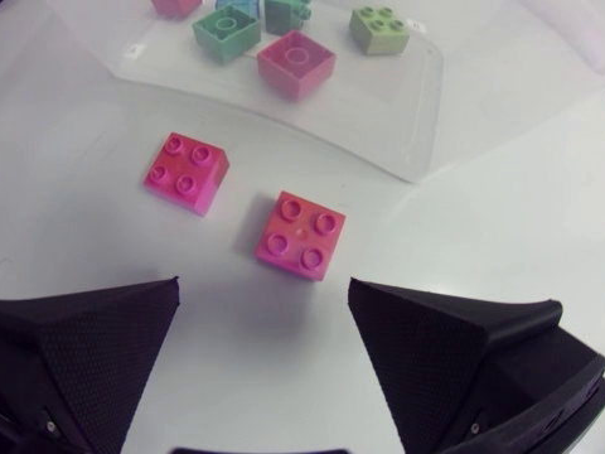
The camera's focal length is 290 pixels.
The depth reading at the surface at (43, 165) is 13.6 centimetres.
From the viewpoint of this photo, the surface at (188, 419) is 11.8 centimetres away.
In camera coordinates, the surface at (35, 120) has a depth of 14.2 centimetres.
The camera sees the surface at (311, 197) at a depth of 14.8 centimetres.
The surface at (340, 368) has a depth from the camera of 13.2 centimetres.
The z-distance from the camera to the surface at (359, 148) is 15.6 centimetres.
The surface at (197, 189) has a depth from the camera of 12.4 centimetres.
